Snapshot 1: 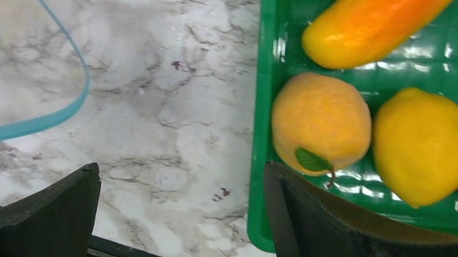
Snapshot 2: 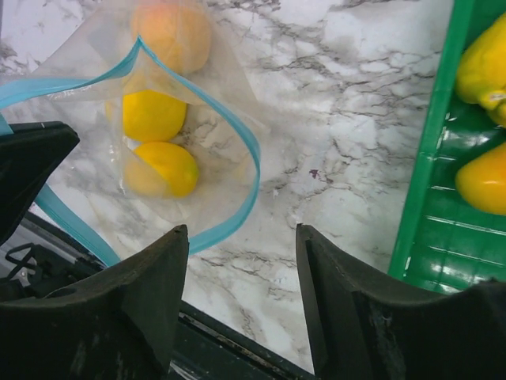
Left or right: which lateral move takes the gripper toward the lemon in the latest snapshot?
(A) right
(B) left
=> B
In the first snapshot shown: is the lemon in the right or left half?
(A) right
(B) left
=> A
